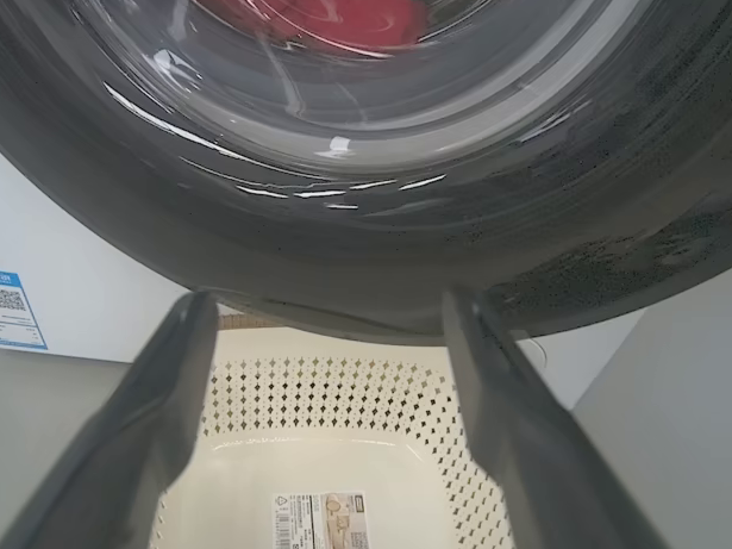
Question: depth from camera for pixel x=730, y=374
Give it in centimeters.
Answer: 65.7 cm, roughly.

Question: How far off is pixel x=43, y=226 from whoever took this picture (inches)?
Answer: It's about 16.2 in away.

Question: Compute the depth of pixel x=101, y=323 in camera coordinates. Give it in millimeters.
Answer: The depth is 497 mm.

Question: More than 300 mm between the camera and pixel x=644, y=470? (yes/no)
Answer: Yes.

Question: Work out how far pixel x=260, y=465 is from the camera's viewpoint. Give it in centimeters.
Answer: Looks like 50.8 cm.

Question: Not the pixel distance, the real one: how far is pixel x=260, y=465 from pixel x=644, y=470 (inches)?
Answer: Somewhere around 13.8 in.

